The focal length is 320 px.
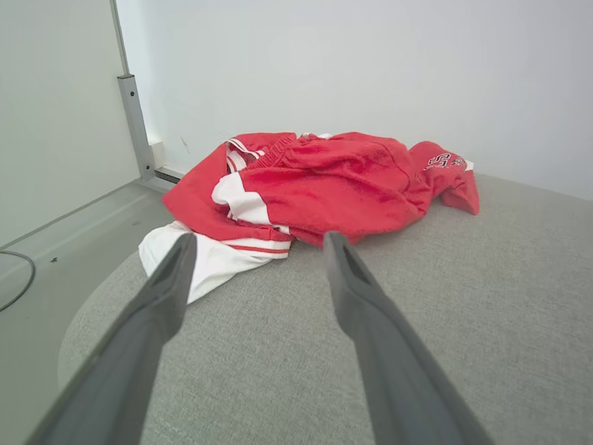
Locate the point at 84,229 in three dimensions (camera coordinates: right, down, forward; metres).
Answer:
(-0.668, 0.023, 0.915)

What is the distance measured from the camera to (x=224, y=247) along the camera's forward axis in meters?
0.28

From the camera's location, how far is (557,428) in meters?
0.20

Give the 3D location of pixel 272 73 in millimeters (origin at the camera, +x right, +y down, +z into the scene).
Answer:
(-57, -351, 747)

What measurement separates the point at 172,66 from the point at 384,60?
56.7cm

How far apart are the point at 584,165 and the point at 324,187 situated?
0.55m

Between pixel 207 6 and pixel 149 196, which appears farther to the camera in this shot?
pixel 149 196

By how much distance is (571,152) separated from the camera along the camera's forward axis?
0.59m

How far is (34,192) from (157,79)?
46.5cm

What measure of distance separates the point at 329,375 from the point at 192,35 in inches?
33.97

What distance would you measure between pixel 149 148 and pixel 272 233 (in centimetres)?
84.1

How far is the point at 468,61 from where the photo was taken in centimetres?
59.4

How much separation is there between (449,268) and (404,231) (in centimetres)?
5.8

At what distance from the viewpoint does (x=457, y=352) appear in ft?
0.78

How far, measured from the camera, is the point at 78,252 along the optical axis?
32.86 inches

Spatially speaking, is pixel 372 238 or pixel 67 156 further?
pixel 67 156

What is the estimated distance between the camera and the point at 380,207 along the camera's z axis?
311 mm

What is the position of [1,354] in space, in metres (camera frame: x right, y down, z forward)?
(-0.620, 0.280, 0.565)

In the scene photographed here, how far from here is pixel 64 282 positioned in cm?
73.2

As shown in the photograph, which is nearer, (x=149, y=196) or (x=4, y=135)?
(x=4, y=135)

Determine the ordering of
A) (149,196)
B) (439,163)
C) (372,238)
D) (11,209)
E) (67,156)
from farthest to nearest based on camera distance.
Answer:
(149,196) → (67,156) → (11,209) → (439,163) → (372,238)

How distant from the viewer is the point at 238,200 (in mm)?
281

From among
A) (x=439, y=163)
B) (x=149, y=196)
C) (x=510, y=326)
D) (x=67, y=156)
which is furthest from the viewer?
(x=149, y=196)
